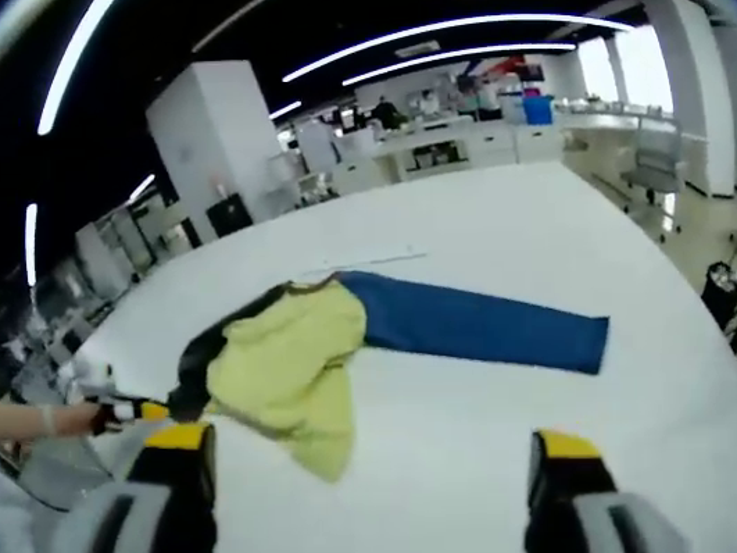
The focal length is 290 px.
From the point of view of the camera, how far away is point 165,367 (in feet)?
1.660

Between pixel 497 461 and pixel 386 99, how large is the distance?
660.2cm

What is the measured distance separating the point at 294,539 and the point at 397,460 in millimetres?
127

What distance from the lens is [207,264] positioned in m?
1.100

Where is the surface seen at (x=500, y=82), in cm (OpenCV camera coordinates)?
(263.2, -397.0, 450.6)

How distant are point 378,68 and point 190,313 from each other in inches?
249.26

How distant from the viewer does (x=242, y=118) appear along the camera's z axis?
8.783 feet

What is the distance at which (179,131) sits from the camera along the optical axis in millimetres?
2417

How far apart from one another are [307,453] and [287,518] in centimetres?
7.6

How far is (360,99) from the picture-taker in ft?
18.300

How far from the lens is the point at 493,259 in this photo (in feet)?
1.505

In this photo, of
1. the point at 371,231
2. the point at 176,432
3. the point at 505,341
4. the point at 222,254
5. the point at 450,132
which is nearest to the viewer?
the point at 176,432

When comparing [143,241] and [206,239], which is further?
[143,241]

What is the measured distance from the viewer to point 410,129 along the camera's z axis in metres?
4.904

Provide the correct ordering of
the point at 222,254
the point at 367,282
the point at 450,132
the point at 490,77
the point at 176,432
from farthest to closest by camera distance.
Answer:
the point at 490,77 → the point at 450,132 → the point at 222,254 → the point at 367,282 → the point at 176,432

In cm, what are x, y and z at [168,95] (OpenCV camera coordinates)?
(-218.3, -205.2, 218.5)

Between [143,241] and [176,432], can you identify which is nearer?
[176,432]

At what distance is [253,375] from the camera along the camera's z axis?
0.386 meters

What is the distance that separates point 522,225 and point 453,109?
18.913 ft

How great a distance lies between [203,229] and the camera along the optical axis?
9.855 feet

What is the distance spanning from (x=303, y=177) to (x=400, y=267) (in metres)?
2.352

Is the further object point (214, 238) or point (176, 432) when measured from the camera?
point (214, 238)

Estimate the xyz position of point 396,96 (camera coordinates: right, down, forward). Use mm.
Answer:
(587, -3870, 5384)
